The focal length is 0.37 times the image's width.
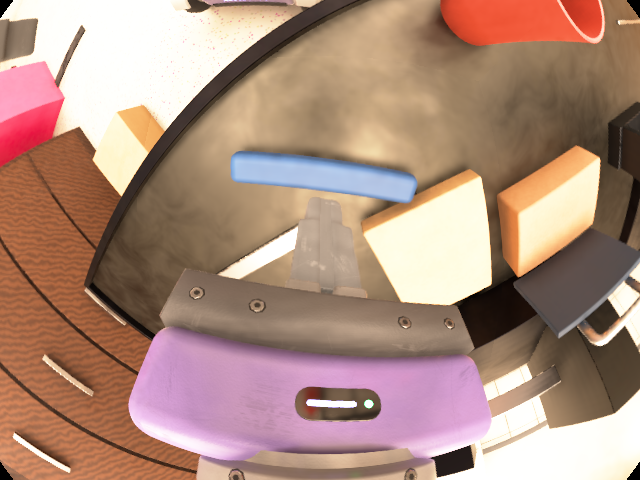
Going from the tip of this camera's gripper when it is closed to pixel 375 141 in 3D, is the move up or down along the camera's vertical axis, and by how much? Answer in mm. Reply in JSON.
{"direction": "up", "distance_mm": 78}

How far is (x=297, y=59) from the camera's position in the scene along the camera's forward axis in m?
0.16

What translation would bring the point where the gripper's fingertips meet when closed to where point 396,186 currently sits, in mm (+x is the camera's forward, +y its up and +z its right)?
(53, 35, 70)

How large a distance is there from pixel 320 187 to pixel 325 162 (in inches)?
0.93

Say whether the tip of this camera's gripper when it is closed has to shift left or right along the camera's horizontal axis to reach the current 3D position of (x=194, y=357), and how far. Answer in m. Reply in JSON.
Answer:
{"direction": "left", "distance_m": 0.029}

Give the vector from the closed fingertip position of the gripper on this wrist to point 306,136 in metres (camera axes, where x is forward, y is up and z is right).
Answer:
(0.049, 0.080, -0.013)

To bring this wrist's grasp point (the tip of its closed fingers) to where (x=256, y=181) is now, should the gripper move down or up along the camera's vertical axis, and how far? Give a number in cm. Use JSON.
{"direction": "up", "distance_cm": 3.9}

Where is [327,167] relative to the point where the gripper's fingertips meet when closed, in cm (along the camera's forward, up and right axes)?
(4.6, 4.9, 0.6)

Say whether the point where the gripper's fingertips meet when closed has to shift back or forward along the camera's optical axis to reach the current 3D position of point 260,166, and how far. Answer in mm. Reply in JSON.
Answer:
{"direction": "forward", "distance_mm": 44}

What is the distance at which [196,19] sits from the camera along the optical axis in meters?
0.62

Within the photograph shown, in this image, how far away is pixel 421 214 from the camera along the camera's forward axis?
0.22 m

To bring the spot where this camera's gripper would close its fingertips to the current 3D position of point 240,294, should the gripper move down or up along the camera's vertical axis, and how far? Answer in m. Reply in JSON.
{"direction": "down", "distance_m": 0.030}

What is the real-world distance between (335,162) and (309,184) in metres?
0.03

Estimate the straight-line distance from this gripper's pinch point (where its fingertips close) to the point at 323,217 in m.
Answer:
0.03

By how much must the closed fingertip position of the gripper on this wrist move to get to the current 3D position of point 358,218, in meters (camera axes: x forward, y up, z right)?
(0.100, 0.009, 0.041)

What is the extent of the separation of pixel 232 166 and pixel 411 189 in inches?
6.62

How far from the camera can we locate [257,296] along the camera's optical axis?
6.3cm

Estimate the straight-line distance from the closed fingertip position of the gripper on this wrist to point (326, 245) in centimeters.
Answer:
5.0

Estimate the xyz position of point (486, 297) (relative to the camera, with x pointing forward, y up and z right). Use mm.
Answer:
(322, -98, 284)

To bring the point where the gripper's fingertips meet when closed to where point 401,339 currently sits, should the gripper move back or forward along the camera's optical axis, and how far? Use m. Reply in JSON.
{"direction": "back", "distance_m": 0.093}
